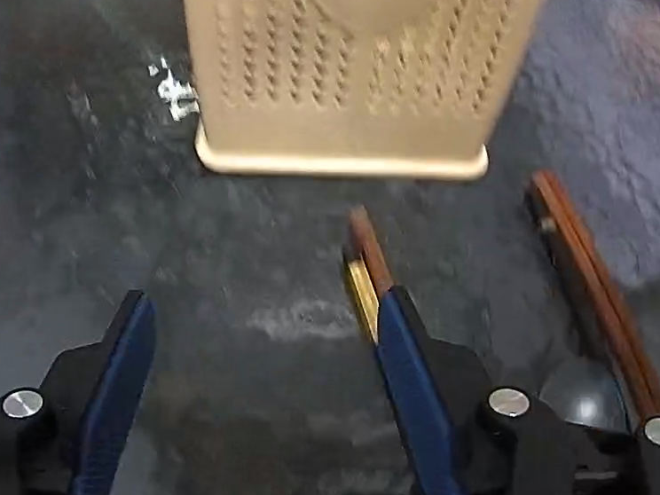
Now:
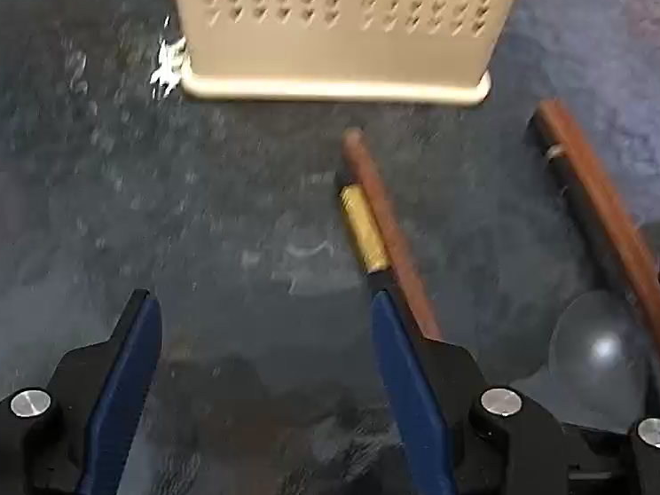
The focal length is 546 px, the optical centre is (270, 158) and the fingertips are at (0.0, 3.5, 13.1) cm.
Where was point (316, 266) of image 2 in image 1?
[323, 332]
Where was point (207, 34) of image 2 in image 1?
[223, 113]
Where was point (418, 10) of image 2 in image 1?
[422, 94]
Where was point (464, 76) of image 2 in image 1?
[463, 153]
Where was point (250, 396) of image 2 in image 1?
[255, 445]
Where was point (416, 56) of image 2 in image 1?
[419, 136]
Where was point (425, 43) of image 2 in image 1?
[428, 125]
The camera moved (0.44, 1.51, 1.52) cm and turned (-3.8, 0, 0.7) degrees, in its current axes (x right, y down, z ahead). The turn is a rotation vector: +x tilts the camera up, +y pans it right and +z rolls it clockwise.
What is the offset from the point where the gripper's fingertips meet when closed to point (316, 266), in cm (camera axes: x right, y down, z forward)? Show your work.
Match in image 1: (323, 332)
Lens distortion: too large to triangulate
Estimated depth ≈ 17.4 cm
Right of the camera = (x - centre x) * depth / focal length = (316 - 270) * 17.4 / 546 = 1.5 cm
Down from the camera = (y - centre y) * depth / focal length = (266 - 158) * 17.4 / 546 = 3.4 cm
Offset = (right, down, depth) - fingertips = (1.5, 3.4, 17.4) - (0.0, 3.5, 13.1) = (1.5, -0.1, 4.3) cm
Is that point where the fingertips would close? no
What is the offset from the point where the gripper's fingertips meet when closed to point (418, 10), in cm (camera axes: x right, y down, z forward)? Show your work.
Match in image 1: (422, 94)
Lens distortion: too large to triangulate
Estimated depth ≈ 19.1 cm
Right of the camera ≈ 5.5 cm
Down from the camera ≈ -5.5 cm
Offset = (right, down, depth) - fingertips = (5.5, -5.5, 19.1) - (0.0, 3.5, 13.1) = (5.5, -9.0, 6.0) cm
Is that point where the fingertips would close? no
